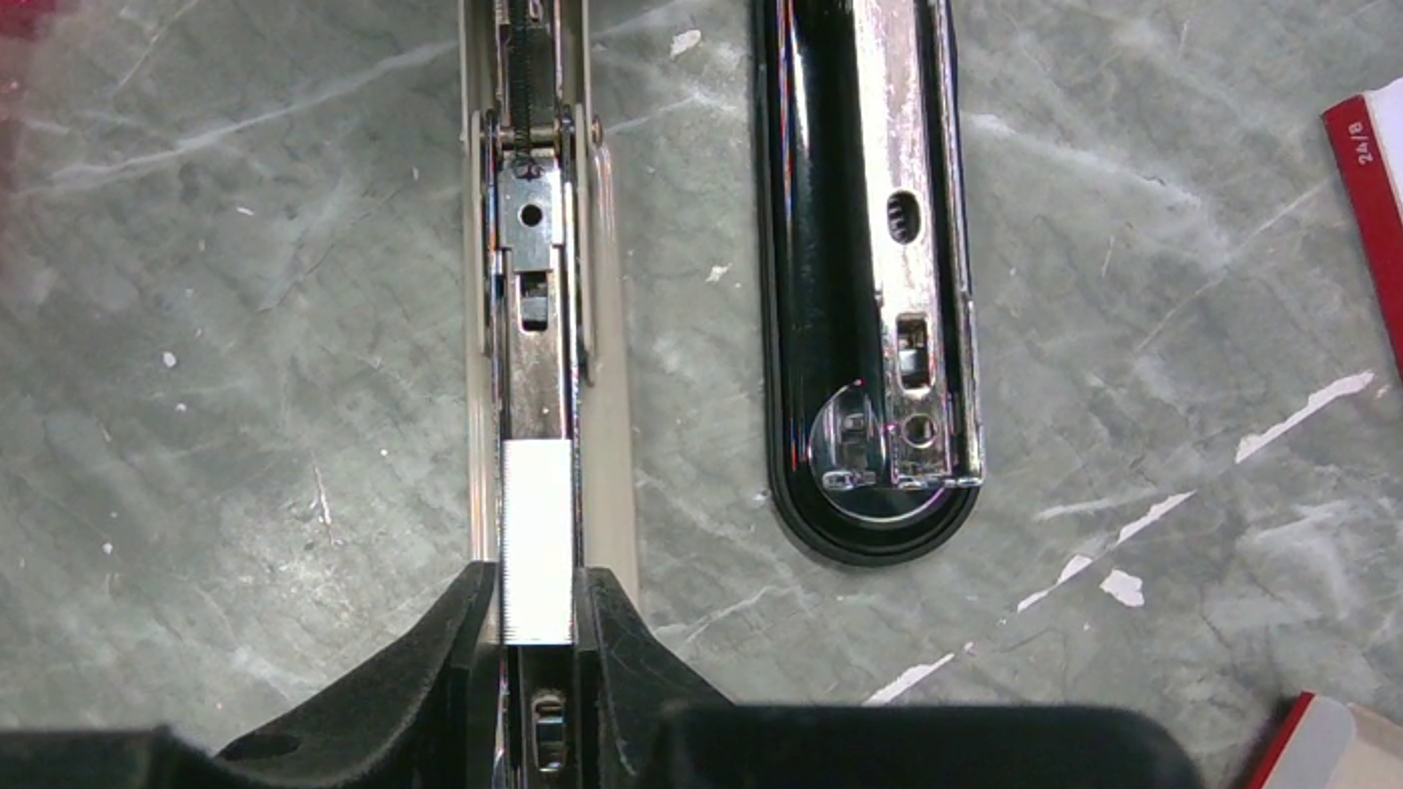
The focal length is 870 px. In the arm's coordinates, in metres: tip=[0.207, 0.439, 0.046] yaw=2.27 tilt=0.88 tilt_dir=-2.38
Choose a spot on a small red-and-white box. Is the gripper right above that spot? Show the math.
Small red-and-white box: pixel (1365, 121)
Where the gripper would land: (542, 587)
Error right in the picture ~ 0.153 m
Error up in the picture ~ 0.086 m
Picture right, in the arm's axes = (cos(yaw), sin(yaw)) = (cos(2.27), sin(2.27)) = (-0.644, 0.765)
Picture up, in the arm's axes = (-sin(yaw), cos(yaw)) = (-0.765, -0.644)
Move = error right * picture right + error up * picture up = 0.153 * (-0.644, 0.765) + 0.086 * (-0.765, -0.644) = (-0.164, 0.062) m
Target = tip + move = (0.207, 0.439) + (-0.164, 0.062) = (0.043, 0.501) m
Length of the move = sqrt((-0.164)**2 + 0.062**2) = 0.175 m
Lined up (within 0.02 m)? 0.175 >= 0.02, so no
